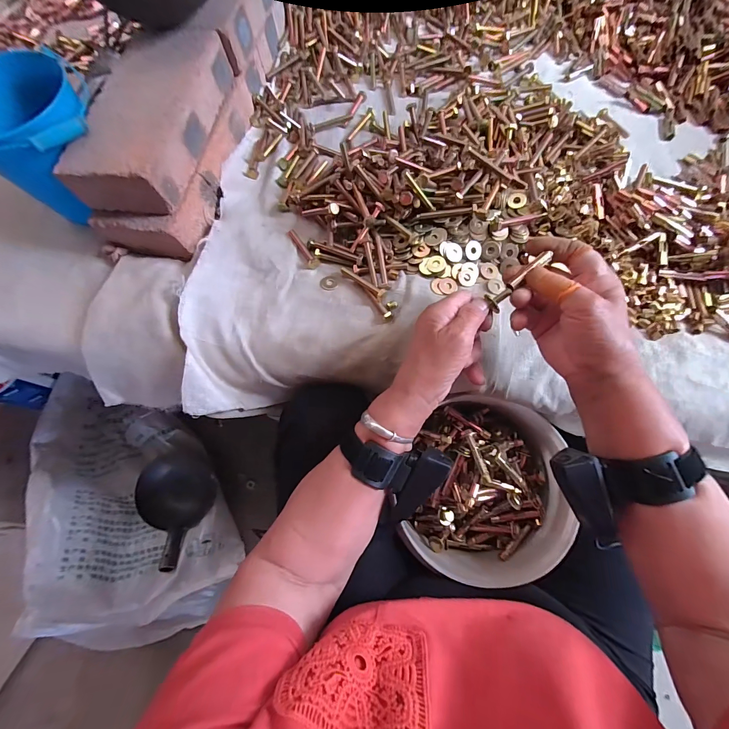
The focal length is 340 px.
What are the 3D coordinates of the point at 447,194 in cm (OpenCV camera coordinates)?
(9.6, -19.7, 38.9)

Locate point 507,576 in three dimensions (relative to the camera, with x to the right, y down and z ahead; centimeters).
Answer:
(16.1, 23.8, 37.7)

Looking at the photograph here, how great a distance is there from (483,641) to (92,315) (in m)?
0.482

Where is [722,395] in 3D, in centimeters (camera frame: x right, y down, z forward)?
(37.0, 3.2, 34.8)

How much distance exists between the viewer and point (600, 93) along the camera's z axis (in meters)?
0.508

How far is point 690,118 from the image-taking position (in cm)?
47.0

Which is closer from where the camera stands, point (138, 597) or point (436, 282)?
point (436, 282)

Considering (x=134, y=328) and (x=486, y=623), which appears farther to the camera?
(x=134, y=328)

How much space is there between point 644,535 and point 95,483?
1011 mm

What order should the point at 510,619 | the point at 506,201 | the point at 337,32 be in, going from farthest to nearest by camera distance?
1. the point at 337,32
2. the point at 506,201
3. the point at 510,619

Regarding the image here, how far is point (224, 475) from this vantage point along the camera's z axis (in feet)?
2.655

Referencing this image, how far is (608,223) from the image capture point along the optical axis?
404 millimetres

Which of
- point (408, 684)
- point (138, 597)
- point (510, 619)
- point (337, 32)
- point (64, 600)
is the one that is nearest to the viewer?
point (408, 684)

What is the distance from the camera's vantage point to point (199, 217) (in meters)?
0.407

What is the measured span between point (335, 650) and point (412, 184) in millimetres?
422

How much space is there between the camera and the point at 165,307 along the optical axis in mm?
371

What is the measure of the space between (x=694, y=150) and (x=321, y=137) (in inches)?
20.03

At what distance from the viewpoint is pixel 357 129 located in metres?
0.484

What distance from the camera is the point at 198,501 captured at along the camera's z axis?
78.1 centimetres

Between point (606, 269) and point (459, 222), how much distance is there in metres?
0.167

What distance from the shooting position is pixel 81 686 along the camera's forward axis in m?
0.767

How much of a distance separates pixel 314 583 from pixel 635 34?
0.857 m
